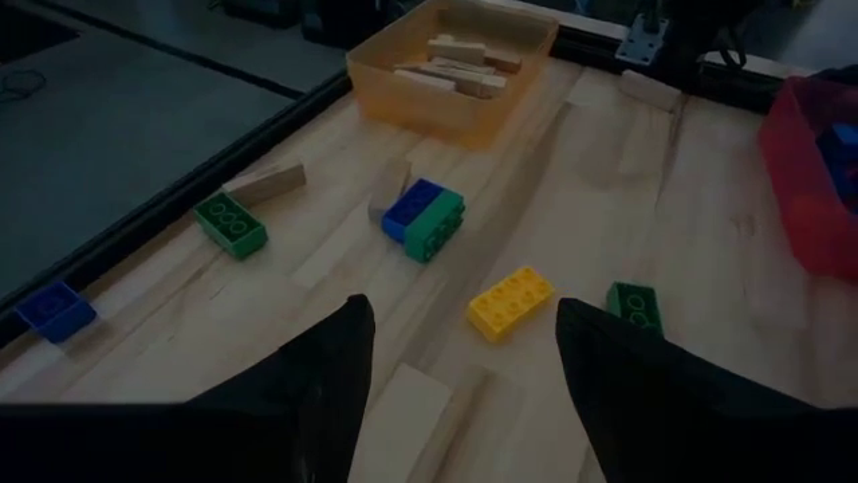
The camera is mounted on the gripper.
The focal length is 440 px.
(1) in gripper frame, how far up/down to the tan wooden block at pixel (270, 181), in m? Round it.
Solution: 0.03 m down.
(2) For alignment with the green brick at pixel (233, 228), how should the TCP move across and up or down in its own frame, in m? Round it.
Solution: 0.18 m to the left and 0.06 m down.
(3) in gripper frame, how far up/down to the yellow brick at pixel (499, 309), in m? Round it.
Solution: 0.10 m down.
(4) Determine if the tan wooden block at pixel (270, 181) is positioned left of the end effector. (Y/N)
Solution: Y.
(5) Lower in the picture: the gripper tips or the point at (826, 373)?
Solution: The point at (826, 373).
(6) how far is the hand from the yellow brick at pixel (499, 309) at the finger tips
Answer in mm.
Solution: 221 mm.
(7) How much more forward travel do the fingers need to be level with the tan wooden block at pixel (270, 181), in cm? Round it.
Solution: 31 cm.
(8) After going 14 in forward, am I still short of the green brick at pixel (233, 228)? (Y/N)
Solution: N.
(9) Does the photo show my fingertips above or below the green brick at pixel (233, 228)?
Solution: Below.
